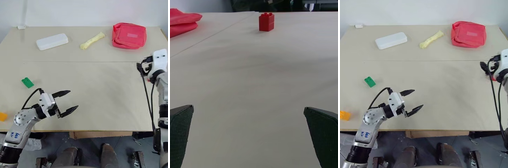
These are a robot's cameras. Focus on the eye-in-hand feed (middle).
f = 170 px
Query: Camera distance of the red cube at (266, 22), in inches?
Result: Approximately 19.2in.
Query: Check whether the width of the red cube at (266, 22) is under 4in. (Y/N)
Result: Y.
